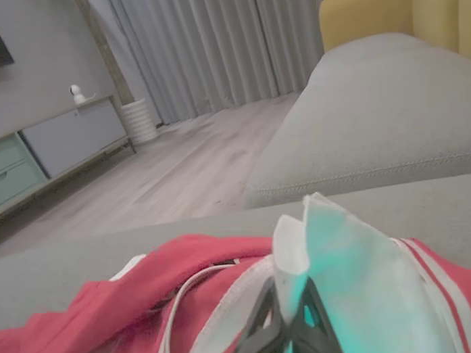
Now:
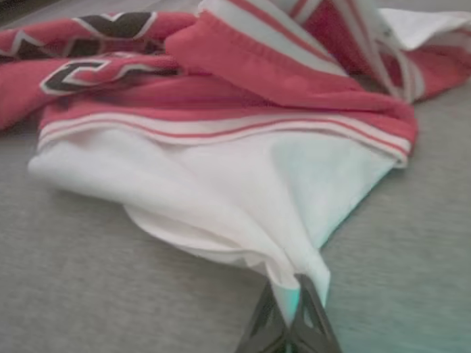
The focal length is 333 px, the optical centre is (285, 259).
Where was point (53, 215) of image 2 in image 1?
out of view
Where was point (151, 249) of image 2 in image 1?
out of view
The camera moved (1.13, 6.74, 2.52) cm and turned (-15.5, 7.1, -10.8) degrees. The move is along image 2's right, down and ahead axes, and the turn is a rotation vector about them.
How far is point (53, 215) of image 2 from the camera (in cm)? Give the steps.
Same point in image 1: out of view, so can't triangulate
Depth by eye ~ 13.7 cm
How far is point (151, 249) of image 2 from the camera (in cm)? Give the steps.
Same point in image 1: out of view, so can't triangulate
Depth by eye ~ 12.5 cm
